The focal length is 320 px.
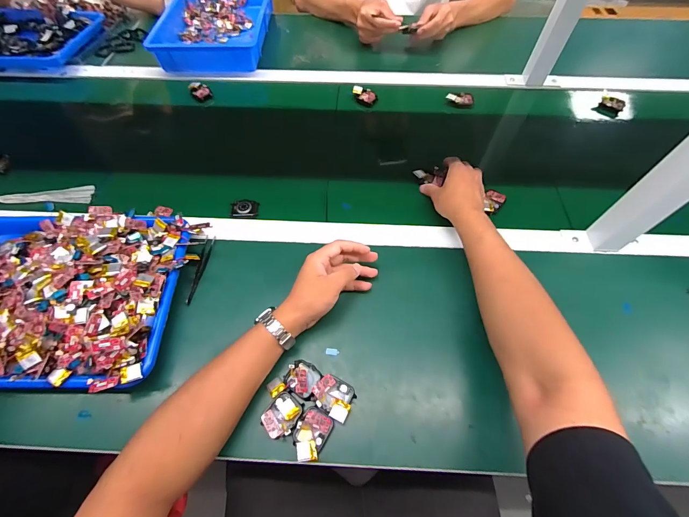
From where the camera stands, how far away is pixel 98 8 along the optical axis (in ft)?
2.773

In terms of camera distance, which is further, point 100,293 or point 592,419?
point 100,293

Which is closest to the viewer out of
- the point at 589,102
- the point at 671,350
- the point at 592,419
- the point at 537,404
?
the point at 592,419

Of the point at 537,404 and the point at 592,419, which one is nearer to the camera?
the point at 592,419

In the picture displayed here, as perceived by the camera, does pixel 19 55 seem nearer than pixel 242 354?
No

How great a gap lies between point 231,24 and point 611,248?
0.963 meters

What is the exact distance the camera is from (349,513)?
0.527m

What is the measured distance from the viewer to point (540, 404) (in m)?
0.297

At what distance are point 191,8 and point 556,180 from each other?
1.039m

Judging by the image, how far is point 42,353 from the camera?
384 millimetres

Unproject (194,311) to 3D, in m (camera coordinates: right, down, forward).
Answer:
(-0.213, 0.076, 0.461)

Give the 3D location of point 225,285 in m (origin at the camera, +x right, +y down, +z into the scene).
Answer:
(-0.171, 0.039, 0.466)

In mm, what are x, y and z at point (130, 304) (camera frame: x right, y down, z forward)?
(-274, 59, 415)

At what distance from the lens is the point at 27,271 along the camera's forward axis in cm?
42.5

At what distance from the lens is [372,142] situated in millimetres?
1144

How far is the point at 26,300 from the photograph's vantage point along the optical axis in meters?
0.394

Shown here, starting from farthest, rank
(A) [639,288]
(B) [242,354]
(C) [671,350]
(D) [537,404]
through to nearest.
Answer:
1. (A) [639,288]
2. (C) [671,350]
3. (B) [242,354]
4. (D) [537,404]

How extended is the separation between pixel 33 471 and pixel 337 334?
0.537 meters

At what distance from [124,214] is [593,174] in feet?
3.088

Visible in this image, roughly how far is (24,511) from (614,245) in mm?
989

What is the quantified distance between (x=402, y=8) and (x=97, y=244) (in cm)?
102.4

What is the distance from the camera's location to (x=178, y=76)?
2.476ft

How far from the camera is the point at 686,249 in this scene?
4.300 feet
